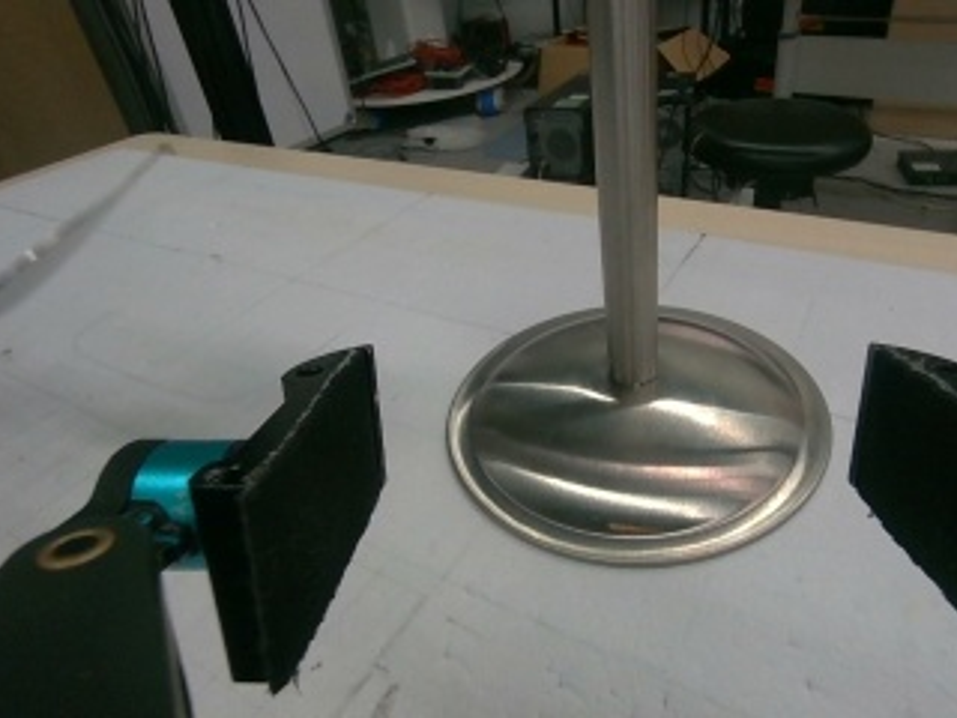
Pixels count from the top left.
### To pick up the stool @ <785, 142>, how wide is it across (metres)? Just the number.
0.280

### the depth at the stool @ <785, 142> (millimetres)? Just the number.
1066

